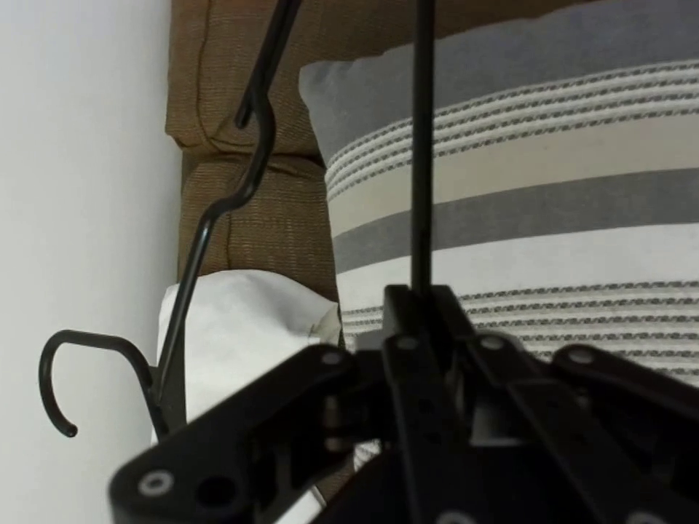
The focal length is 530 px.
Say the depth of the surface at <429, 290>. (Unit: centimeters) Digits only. 16.4
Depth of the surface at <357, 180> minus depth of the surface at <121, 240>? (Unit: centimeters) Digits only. -25.1
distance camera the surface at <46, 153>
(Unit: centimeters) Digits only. 47.0
